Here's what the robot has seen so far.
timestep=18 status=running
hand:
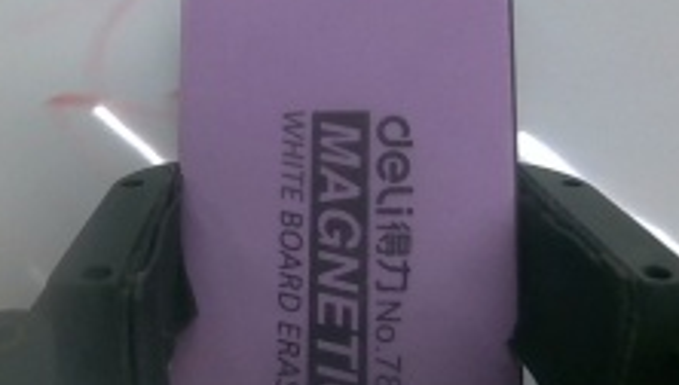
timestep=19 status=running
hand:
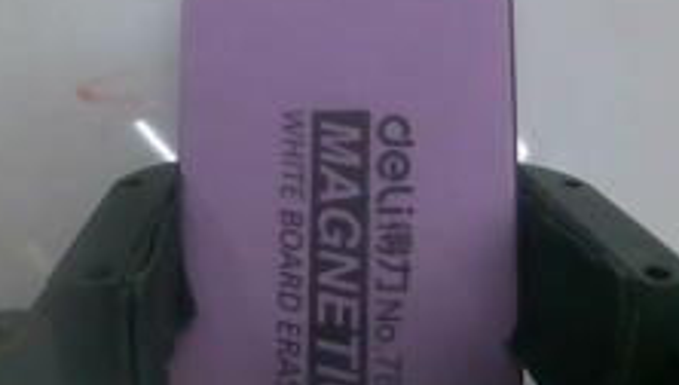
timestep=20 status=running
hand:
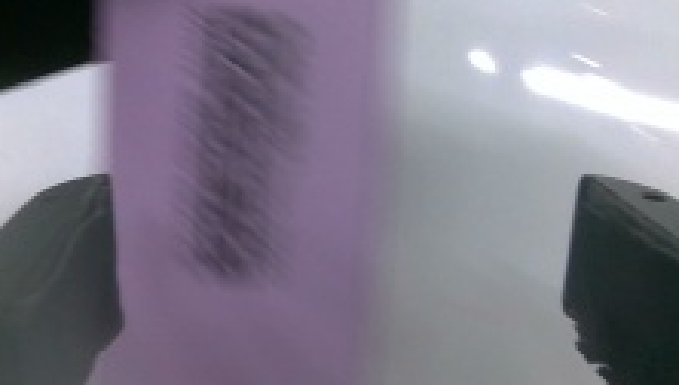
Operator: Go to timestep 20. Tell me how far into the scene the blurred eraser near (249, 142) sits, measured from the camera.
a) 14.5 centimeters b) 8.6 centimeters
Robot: b
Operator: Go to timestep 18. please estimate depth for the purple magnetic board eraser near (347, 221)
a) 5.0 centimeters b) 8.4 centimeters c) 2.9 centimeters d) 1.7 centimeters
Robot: b
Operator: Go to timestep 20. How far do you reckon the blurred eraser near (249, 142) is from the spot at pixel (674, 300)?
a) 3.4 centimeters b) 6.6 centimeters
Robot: b
